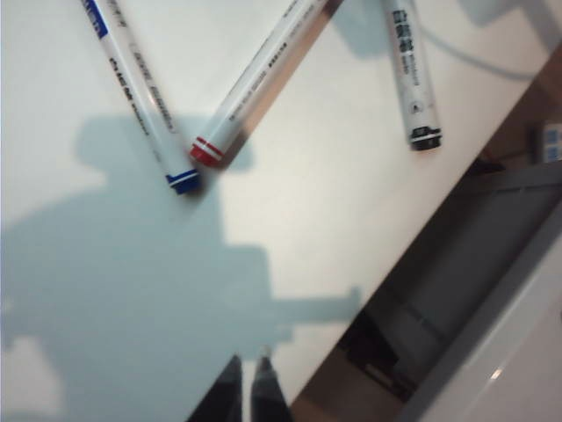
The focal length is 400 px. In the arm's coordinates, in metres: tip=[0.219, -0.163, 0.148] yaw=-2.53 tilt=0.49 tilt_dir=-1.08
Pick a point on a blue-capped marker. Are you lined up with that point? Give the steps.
Blue-capped marker: at (127, 63)
Going straight down, the gripper lands at: (256, 274)
Offset right in the picture ≈ -0.064 m
Offset up in the picture ≈ 0.105 m
Picture right, in the arm's axes = (cos(yaw), sin(yaw)) = (cos(-2.53), sin(-2.53)) = (-0.819, -0.574)
Picture up, in the arm's axes = (-sin(yaw), cos(yaw)) = (0.574, -0.819)
Move = offset right × picture right + offset up × picture up = -0.064 × (-0.819, -0.574) + 0.105 × (0.574, -0.819) = (0.113, -0.049) m
Target = tip + move = (0.219, -0.163) + (0.113, -0.049) = (0.332, -0.212) m
Length of the move = √(0.113² + (-0.049)²) = 0.123 m
Lined up (within 0.02 m)? 0.123 ≥ 0.02, so no
